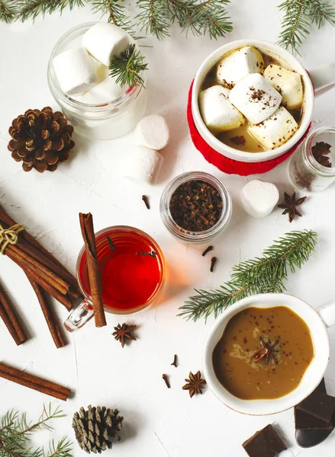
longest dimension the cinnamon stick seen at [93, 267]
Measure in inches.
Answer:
3.2
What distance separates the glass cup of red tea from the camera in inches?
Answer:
24.0
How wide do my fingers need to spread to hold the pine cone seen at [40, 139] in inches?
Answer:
2.0
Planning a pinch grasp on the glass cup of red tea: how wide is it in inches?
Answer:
2.7
